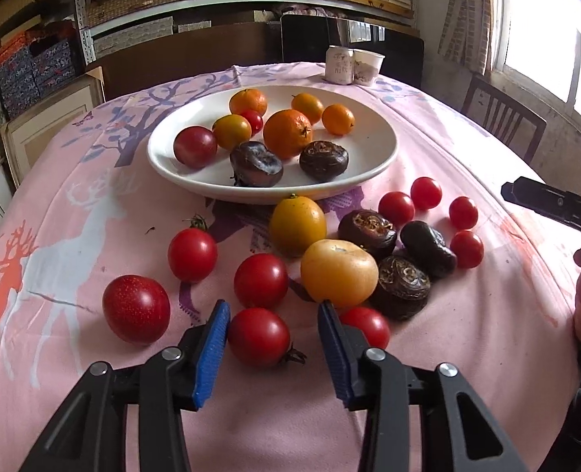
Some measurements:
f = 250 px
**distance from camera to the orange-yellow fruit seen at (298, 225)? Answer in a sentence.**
Relative to the camera, the orange-yellow fruit seen at (298, 225) sits at a depth of 14.5 centimetres.

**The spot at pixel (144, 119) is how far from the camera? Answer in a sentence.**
The spot at pixel (144, 119) lies at roughly 33.8 centimetres from the camera.

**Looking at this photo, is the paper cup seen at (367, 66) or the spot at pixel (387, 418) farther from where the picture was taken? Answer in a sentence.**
Of the paper cup seen at (367, 66) and the spot at pixel (387, 418), the one farther from the camera is the paper cup seen at (367, 66).

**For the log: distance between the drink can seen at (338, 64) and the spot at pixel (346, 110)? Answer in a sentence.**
The distance separating the drink can seen at (338, 64) and the spot at pixel (346, 110) is roughly 30.9 centimetres.

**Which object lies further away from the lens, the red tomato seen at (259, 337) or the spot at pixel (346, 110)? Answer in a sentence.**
In terms of distance to the camera, between the red tomato seen at (259, 337) and the spot at pixel (346, 110) the larger belongs to the spot at pixel (346, 110).

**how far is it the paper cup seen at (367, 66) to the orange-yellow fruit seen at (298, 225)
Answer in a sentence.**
The paper cup seen at (367, 66) and the orange-yellow fruit seen at (298, 225) are 52.0 centimetres apart.

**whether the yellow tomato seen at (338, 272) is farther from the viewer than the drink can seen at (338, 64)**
No.

